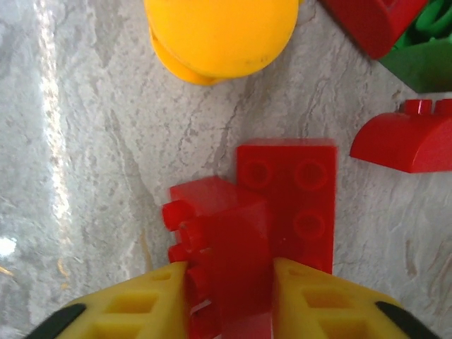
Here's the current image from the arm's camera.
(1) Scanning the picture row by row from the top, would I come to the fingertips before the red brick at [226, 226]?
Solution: No.
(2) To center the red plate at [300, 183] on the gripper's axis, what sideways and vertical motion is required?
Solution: Shift 2.4cm to the right and 2.7cm up.
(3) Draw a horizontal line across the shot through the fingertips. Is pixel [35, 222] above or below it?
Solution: Pixel [35, 222] appears above the fingertips in the shot.
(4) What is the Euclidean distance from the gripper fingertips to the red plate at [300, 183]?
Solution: Something like 3.9cm.
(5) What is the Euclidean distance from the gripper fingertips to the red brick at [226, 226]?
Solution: Something like 2.7cm.
